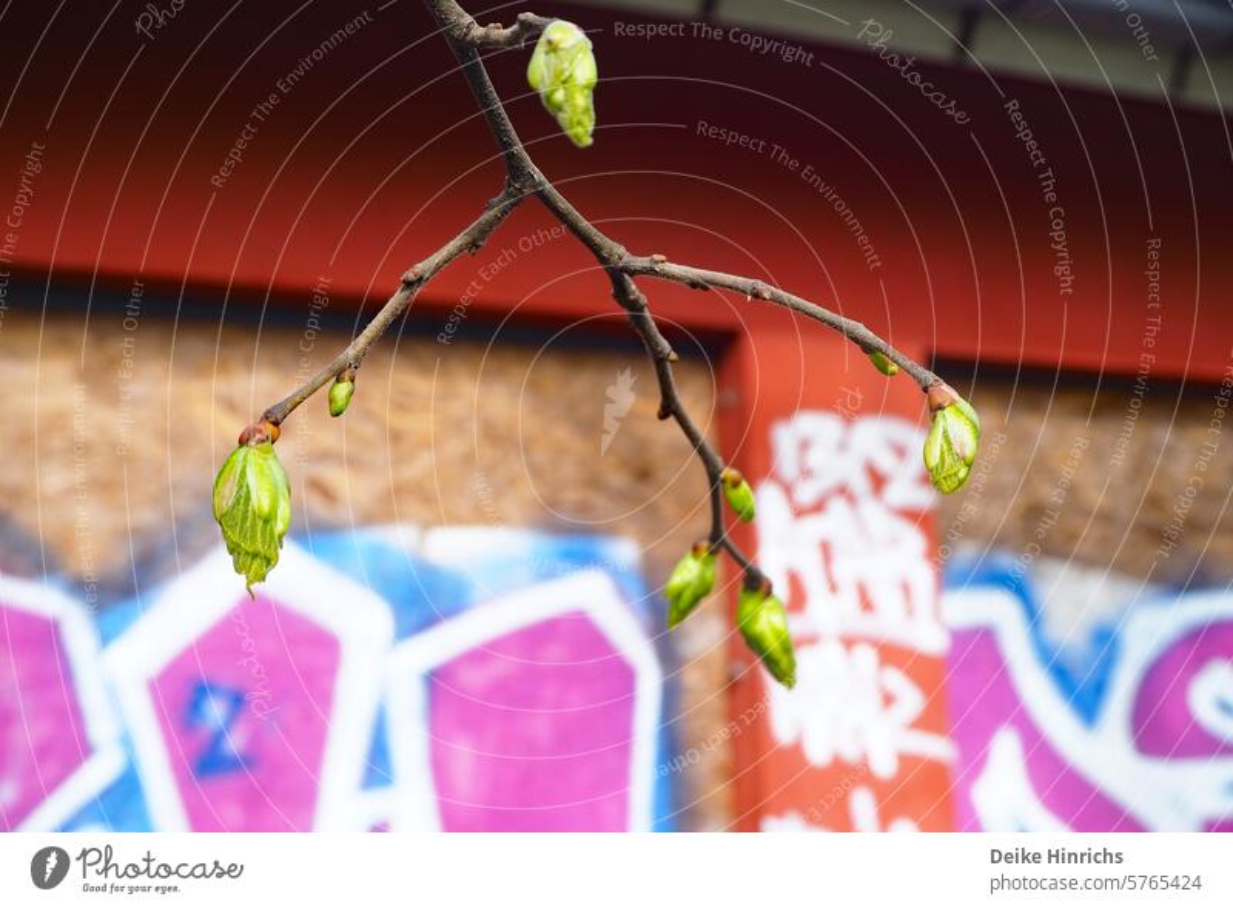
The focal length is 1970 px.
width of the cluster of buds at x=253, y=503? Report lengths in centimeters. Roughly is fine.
1 centimeter
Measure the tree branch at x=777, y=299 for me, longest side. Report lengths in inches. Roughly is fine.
2 inches
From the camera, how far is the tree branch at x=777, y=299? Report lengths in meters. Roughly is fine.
0.31 meters
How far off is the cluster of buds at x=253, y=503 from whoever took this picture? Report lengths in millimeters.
303 millimeters
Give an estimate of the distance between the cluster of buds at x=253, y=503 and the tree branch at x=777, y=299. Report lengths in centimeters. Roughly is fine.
9 centimeters
